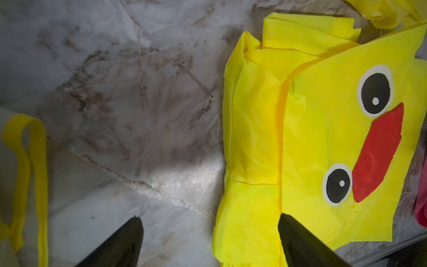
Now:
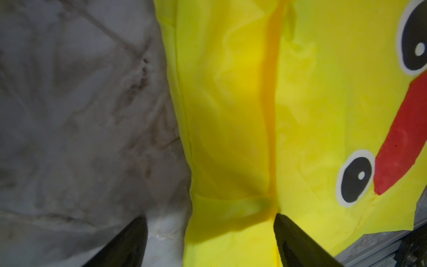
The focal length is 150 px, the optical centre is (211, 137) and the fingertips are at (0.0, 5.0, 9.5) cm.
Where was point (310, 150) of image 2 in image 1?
[304, 157]
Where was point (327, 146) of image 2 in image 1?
[315, 156]
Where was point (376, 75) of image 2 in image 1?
[347, 115]
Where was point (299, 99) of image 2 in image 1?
[296, 124]
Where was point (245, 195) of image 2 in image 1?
[262, 182]
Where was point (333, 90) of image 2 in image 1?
[317, 122]
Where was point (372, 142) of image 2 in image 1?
[348, 159]
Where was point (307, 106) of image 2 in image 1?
[301, 128]
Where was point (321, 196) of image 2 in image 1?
[312, 191]
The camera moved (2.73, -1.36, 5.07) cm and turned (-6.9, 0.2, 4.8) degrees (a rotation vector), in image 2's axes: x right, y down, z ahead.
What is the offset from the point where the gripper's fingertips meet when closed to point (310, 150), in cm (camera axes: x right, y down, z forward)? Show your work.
Same point in image 1: (304, 157)
Lens distortion: small, but non-square pixels can throw off triangulation
Estimated depth ≈ 9.7 cm
Right of the camera = (x − centre x) × depth ÷ focal length = (310 − 211) × 9.7 ÷ 150 = 6.4 cm
Down from the camera = (y − centre y) × depth ÷ focal length = (150 − 137) × 9.7 ÷ 150 = 0.8 cm
Offset = (right, down, depth) − fingertips = (6.4, 0.8, 9.7) − (0.0, 5.0, 9.5) = (6.4, -4.2, 0.2) cm
Between the fingers? no
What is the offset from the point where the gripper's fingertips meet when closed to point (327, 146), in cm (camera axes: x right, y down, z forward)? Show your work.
Same point in image 1: (315, 156)
Lens distortion: small
Corrected for the turn = (315, 156) rotated by (6.9, -0.2, -4.8) degrees = (314, 129)
Parallax in y = 129 − 146 = -17 px
Pixels from centre = 129 − 137 = -8 px
Depth = (focal length × move down − pixels from centre × move ahead) ÷ parallax = (150 × (-1.36) − (-8) × 5.07) ÷ (-17) = (-204 − (-40.56)) ÷ (-17) = -163.44 ÷ (-17) = 9.6 cm
Right of the camera = (x − centre x) × depth ÷ focal length = (327 − 211) × 9.6 ÷ 150 = 7.4 cm
Down from the camera = (y − centre y) × depth ÷ focal length = (146 − 137) × 9.6 ÷ 150 = 0.6 cm
Offset = (right, down, depth) − fingertips = (7.4, 0.6, 9.6) − (0.0, 5.0, 9.5) = (7.4, -4.4, 0.1) cm
Between the fingers? no
